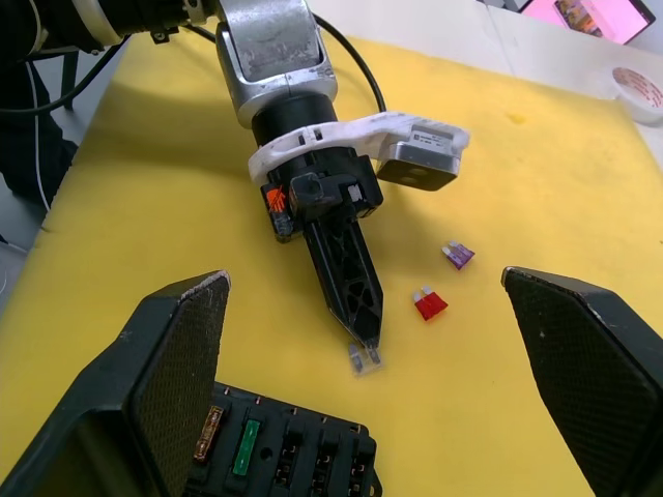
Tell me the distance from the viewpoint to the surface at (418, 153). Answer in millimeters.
Approximately 219mm.
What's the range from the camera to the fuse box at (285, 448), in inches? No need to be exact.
It's 7in away.
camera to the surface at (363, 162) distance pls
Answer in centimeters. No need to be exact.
Depth: 22cm.
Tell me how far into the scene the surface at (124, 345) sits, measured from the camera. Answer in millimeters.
Close to 65mm.
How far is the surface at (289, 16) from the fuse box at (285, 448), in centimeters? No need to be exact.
21cm or so.
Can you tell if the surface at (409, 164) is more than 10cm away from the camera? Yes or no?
yes
